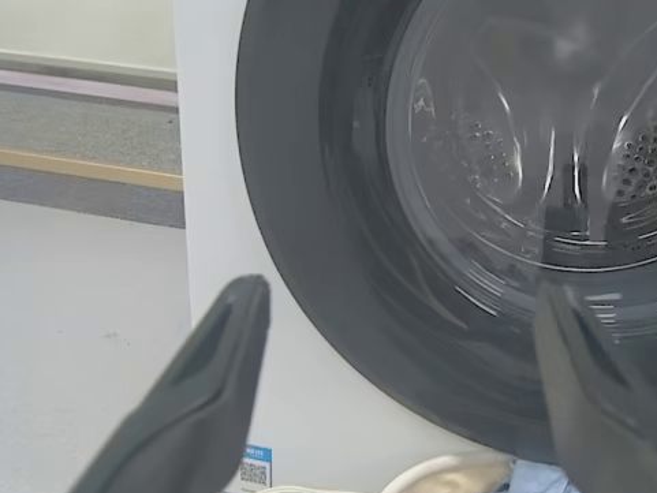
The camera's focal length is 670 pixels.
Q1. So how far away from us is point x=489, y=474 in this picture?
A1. ~56 cm

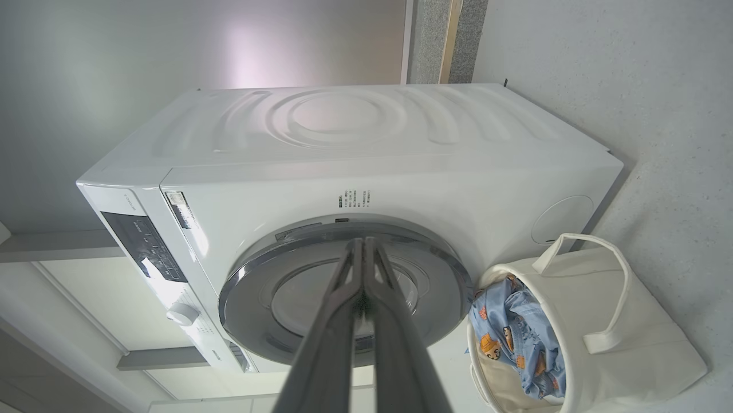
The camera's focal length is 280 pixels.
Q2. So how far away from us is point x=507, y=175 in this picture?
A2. ~43 cm

